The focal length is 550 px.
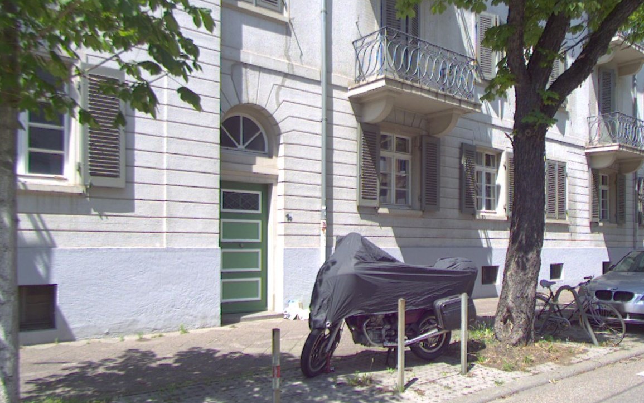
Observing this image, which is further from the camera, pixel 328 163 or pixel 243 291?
pixel 328 163

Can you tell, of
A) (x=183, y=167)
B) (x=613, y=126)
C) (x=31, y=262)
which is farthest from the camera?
(x=613, y=126)

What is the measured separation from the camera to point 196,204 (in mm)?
9001

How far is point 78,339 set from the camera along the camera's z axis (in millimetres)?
7764

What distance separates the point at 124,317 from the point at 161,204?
1.71m

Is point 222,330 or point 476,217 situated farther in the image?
point 476,217

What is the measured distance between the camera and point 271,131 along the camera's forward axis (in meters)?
10.5

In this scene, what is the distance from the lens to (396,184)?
12471mm

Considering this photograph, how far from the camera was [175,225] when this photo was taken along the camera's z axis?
28.8 ft

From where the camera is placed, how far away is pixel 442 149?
42.9 ft

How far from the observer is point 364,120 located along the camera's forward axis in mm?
11508

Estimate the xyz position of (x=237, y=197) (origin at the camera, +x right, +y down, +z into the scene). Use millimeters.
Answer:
(-1750, -80, 11676)

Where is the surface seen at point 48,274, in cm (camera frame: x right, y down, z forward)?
(-366, 95, 766)

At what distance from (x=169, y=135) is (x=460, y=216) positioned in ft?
24.4

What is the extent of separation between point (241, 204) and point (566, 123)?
1063cm

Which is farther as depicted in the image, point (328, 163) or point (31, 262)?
point (328, 163)

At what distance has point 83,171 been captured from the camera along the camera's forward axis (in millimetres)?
7985

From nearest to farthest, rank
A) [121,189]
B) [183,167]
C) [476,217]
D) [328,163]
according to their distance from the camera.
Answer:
[121,189]
[183,167]
[328,163]
[476,217]

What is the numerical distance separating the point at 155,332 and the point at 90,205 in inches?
78.7

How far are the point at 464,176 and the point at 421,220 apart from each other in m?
1.80

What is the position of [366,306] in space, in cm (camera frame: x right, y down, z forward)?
(49, 110, 597)

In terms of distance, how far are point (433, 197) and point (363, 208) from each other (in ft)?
6.90

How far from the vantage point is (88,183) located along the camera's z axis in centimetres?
795
